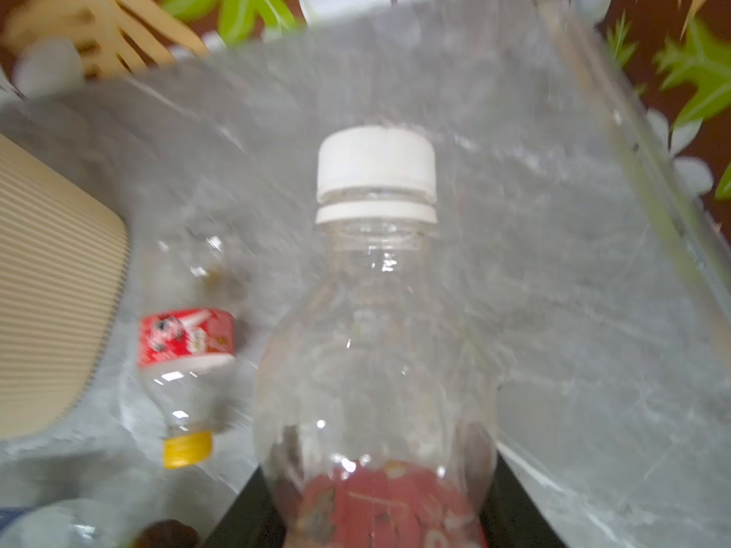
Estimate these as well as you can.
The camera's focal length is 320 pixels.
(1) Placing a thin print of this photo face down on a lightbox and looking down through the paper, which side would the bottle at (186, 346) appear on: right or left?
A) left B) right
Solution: B) right
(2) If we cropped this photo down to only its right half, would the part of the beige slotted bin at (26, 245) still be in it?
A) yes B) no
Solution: B) no
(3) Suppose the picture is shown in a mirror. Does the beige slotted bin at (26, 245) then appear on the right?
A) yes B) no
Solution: A) yes
